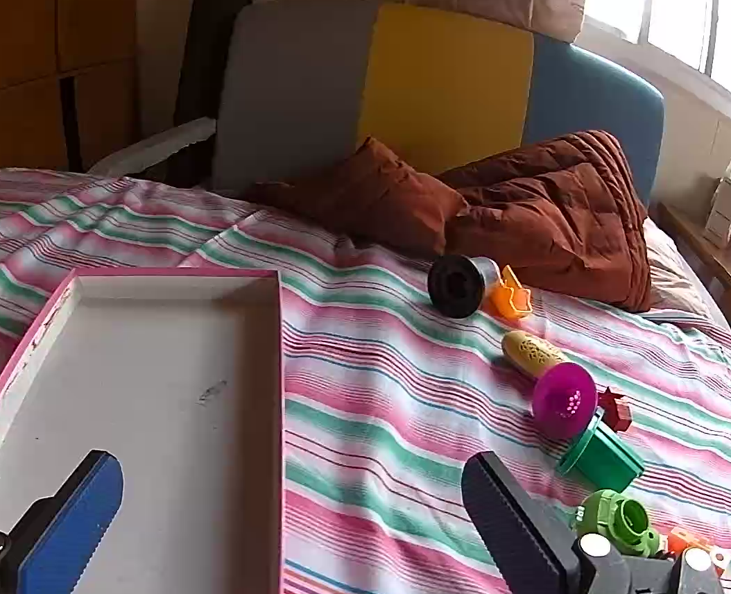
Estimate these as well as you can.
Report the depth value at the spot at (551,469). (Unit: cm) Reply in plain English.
About 27.0 centimetres from the camera.
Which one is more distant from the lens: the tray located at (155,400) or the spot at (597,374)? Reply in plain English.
It would be the spot at (597,374).
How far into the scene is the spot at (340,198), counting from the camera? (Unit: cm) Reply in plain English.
It's roughly 46.4 centimetres from the lens.
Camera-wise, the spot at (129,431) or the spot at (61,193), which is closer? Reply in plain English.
The spot at (129,431) is closer to the camera.
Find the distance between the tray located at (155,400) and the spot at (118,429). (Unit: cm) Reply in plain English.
Around 3.4 centimetres.
